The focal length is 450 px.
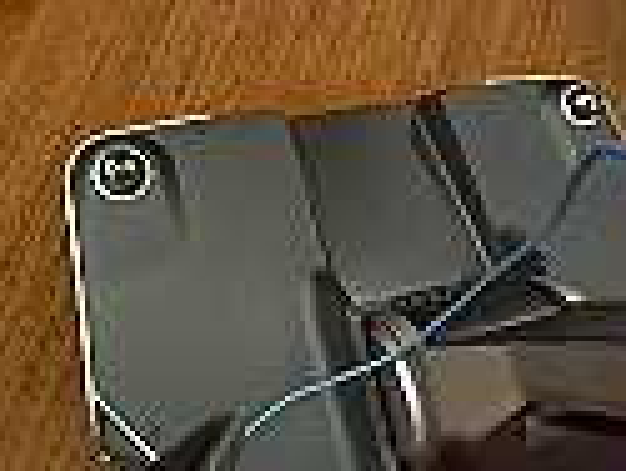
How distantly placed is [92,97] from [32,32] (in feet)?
0.48

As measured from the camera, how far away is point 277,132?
48.2 centimetres

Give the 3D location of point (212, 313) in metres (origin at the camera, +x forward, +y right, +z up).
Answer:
(0.418, -0.093, -0.072)

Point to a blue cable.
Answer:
(458, 303)

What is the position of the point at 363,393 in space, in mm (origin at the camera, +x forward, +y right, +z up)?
(384, 42, -133)

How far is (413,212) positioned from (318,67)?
0.43 meters

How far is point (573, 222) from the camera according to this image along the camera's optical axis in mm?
529

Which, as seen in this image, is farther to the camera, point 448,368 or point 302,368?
point 302,368

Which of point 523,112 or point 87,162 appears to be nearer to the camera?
point 87,162

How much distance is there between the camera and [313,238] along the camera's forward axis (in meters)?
0.45

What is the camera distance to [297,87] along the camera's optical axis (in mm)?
810

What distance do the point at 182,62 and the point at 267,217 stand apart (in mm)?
454

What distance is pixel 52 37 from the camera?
0.72m

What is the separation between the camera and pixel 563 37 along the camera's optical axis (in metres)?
0.96

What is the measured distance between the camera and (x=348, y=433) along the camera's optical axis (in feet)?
1.28

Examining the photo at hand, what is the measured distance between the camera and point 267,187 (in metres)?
0.46

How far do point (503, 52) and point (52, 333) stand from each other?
960mm

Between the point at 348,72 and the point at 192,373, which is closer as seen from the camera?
the point at 192,373
